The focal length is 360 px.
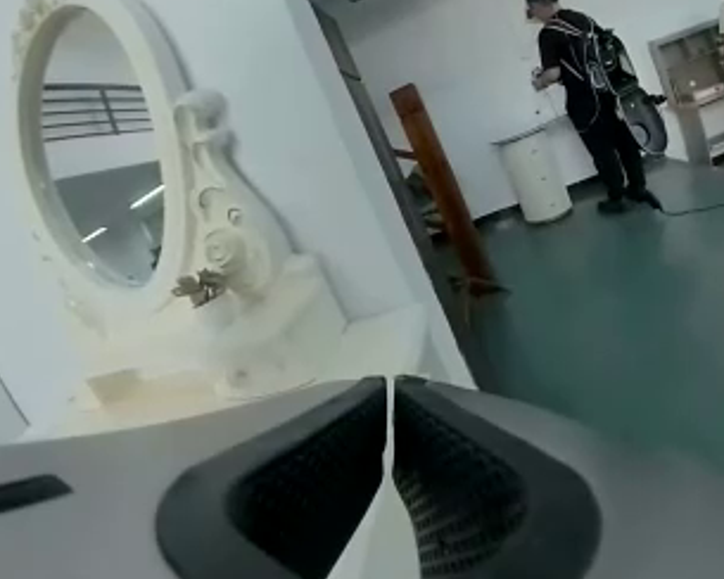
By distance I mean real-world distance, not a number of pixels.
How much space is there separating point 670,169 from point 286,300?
9.957ft

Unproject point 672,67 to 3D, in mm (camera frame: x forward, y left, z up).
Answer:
(1928, -2593, 1689)

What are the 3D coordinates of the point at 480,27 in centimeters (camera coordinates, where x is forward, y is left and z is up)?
(230.7, -97.1, 212.3)

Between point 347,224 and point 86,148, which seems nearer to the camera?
point 347,224

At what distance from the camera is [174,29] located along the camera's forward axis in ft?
1.43

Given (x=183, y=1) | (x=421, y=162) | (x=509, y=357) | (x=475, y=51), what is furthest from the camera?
(x=475, y=51)

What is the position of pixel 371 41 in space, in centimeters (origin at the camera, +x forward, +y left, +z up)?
(256.9, -4.9, 210.1)

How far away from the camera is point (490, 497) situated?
0.07m

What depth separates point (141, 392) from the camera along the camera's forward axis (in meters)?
0.70

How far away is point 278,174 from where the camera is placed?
0.50m

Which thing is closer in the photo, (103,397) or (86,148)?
(86,148)

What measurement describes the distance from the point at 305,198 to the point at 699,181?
8.546 feet

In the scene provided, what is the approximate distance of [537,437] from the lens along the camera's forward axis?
77mm

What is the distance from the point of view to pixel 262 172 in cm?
50.1

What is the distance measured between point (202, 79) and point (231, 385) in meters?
0.45

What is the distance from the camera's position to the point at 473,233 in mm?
1828

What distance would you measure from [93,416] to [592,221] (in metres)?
2.51

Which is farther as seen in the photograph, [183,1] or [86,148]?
[86,148]

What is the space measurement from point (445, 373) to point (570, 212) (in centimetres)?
232.8

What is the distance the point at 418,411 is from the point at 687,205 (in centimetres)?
236.3

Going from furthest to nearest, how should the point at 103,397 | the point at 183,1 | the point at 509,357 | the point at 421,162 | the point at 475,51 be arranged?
the point at 475,51 > the point at 421,162 > the point at 509,357 > the point at 103,397 > the point at 183,1

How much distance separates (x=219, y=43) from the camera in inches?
17.05

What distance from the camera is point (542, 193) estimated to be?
2.31 meters
